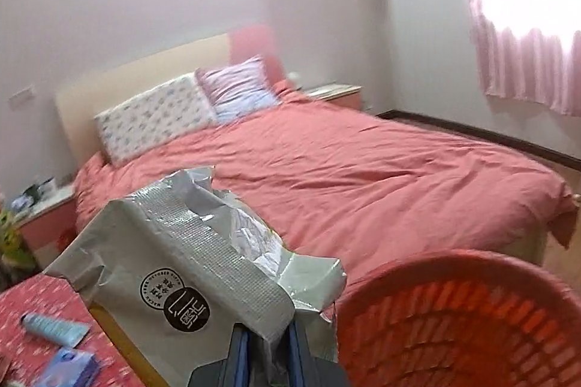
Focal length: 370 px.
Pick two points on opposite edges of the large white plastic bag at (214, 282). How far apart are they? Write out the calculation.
Physical span ≈ 6.7 cm
Endpoints: (151, 365), (262, 220)
Apparent span = sqrt((262 - 151)^2 + (365 - 220)^2) = 183 px
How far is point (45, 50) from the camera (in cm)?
168.4
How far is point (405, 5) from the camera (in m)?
2.286
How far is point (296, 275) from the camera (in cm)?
12.5
